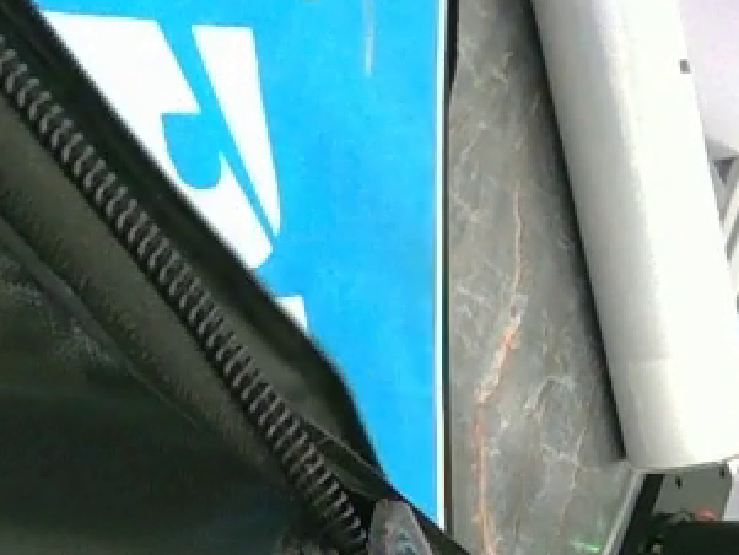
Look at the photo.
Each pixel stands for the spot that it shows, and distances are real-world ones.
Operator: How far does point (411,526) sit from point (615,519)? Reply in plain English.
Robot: A string stretched from point (615,519) to point (411,526) would measure 42.5 centimeters.
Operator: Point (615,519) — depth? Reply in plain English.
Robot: The z-distance from the camera to point (615,519) is 52.4 centimeters.
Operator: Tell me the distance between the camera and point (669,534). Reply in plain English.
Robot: Seen from the camera, point (669,534) lies at a depth of 52.1 centimeters.
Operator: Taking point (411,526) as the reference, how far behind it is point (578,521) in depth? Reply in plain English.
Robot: The additional distance from the camera to point (578,521), beyond point (411,526), is 37.2 centimeters.
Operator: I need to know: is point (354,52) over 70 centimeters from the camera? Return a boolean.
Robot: False
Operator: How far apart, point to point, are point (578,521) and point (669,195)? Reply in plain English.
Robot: The distance of point (578,521) from point (669,195) is about 15.8 centimeters.
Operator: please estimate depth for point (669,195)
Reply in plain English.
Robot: As far as I can tell, point (669,195) is 49.6 centimeters from the camera.
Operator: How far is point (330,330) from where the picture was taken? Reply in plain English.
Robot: Measured from the camera, point (330,330) is 35.6 centimeters away.
